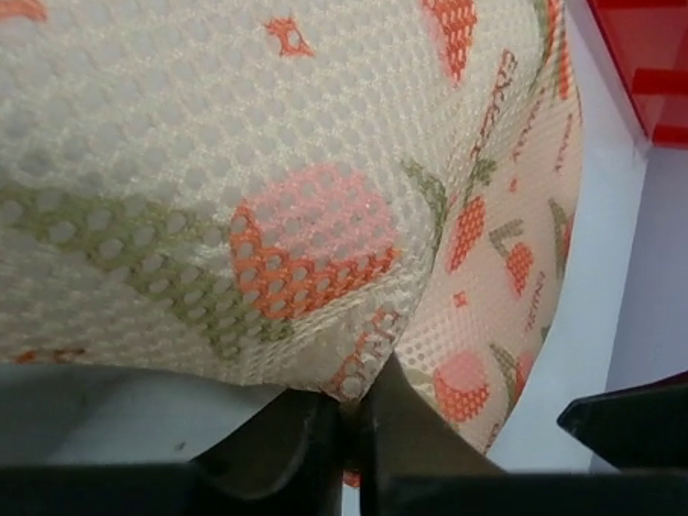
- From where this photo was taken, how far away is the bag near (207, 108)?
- 7.3 cm.
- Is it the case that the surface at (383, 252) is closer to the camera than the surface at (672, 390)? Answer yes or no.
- Yes.
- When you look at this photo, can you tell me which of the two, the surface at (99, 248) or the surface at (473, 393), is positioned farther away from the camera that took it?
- The surface at (473, 393).
